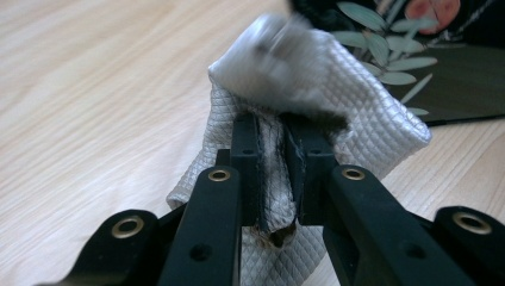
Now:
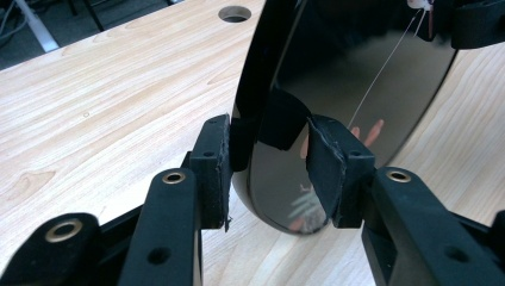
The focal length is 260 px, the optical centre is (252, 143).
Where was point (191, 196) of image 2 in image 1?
on the gripper
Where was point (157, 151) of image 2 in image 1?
[100, 26]
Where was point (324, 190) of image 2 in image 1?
on the gripper
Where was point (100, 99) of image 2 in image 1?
out of view
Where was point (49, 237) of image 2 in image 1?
on the gripper
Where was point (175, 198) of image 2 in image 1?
on the gripper
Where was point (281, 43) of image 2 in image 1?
moved
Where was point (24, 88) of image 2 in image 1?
out of view
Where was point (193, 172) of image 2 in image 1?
on the gripper
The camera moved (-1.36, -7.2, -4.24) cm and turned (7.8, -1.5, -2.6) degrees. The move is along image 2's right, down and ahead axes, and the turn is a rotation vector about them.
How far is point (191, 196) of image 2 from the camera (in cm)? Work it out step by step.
Same point in image 1: it moves with the camera, so can't triangulate
Depth: about 6.7 cm
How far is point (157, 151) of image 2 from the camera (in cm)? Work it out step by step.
Same point in image 1: (100, 26)
Lens distortion: small
Corrected for the turn = (100, 26) rotated by (-7.8, 1.5, 2.6) degrees = (121, 62)
Shift in y = 62 - 151 = -89 px
Pixels from centre = 62 - 143 = -81 px
Depth = (focal length * move down - pixels from centre * move ahead) / shift = (260 * (-7.2) - (-81) * (-4.24)) / (-89) = (-1872 - 343.44) / (-89) = -2215.44 / (-89) = 24.9 cm
